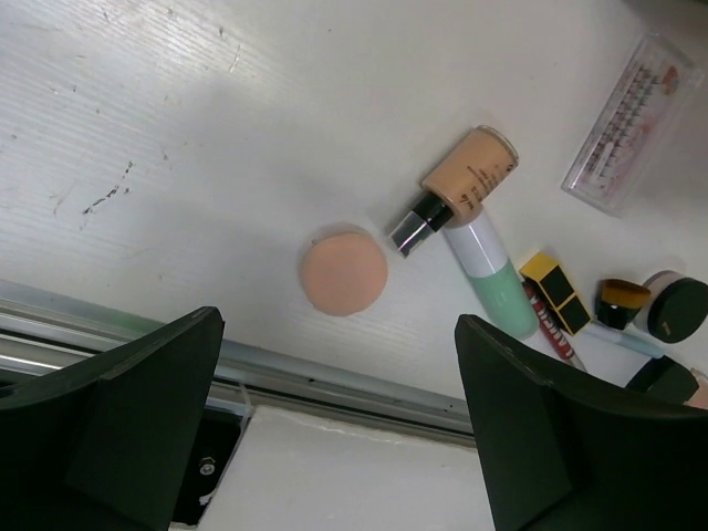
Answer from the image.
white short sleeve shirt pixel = Not in the image
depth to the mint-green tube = 0.304 m
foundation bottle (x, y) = 466,183
